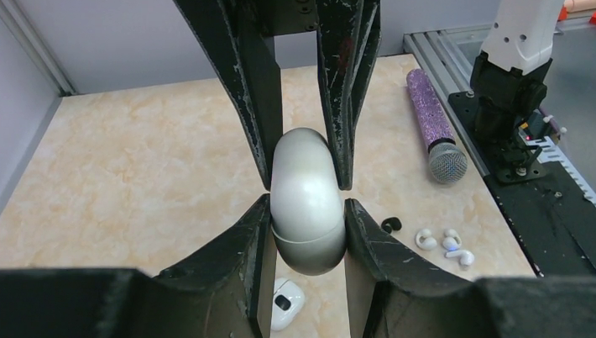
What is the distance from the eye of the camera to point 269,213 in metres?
0.122

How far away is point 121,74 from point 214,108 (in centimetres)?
26.3

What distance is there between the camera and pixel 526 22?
38.3cm

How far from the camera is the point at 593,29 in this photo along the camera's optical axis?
0.717m

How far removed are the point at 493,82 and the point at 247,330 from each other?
0.481m

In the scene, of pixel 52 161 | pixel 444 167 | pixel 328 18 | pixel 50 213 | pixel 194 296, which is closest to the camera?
pixel 194 296

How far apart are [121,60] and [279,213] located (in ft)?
2.519

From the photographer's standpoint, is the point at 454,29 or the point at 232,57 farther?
the point at 454,29

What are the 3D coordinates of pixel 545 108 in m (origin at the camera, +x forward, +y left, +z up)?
(0.585, -0.412, 0.100)

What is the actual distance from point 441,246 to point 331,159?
14.44 inches

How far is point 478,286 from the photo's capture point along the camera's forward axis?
3.3 centimetres

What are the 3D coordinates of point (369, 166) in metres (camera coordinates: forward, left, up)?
(0.543, -0.108, 0.005)

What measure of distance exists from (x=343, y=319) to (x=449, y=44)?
23.27 inches

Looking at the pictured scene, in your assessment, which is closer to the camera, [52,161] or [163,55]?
[52,161]

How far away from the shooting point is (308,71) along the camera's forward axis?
71.2cm

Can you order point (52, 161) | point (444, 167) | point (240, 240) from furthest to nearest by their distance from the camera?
point (52, 161) > point (444, 167) > point (240, 240)

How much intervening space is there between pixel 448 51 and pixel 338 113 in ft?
2.233

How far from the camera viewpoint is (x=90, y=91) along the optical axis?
795 mm

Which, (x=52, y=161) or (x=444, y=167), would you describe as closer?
(x=444, y=167)

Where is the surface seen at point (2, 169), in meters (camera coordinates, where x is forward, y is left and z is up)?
(0.604, 0.486, 0.000)

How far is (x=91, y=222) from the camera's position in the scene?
521 millimetres

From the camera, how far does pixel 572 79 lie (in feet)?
2.052

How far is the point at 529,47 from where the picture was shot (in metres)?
0.397
